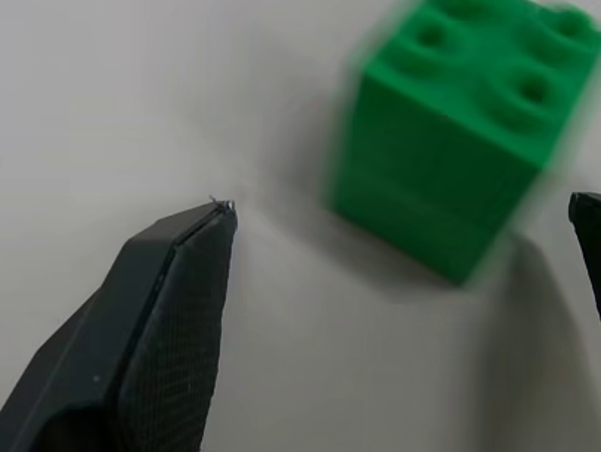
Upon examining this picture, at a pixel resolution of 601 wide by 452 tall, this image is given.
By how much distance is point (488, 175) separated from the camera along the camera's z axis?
8.4cm

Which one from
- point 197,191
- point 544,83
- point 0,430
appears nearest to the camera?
point 0,430

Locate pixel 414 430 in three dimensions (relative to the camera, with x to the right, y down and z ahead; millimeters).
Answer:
(18, 33, 94)

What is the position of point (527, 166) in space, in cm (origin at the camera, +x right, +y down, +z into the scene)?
(3.1, -0.8, 7.7)

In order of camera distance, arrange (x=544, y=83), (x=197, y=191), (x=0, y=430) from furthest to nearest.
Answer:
1. (x=197, y=191)
2. (x=544, y=83)
3. (x=0, y=430)

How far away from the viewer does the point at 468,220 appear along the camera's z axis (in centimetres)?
9.2

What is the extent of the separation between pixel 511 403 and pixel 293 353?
0.123 feet

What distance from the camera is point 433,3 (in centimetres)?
9.3

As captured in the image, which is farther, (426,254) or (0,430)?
(426,254)

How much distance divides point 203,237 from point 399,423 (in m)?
0.04

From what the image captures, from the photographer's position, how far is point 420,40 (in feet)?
0.29

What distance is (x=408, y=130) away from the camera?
0.09 metres

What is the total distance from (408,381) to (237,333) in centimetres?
3.0

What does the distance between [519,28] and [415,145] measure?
2.6cm

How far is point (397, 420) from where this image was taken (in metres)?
0.09

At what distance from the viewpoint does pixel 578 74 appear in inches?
3.31

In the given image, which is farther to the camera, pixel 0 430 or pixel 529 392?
pixel 529 392

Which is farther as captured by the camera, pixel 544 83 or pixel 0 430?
pixel 544 83

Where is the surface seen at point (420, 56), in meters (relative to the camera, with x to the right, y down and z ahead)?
(0.018, -0.025, 0.084)

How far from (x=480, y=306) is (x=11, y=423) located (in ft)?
0.25

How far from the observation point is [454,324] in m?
0.10

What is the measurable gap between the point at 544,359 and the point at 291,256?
4.9cm

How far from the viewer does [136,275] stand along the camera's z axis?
71 mm
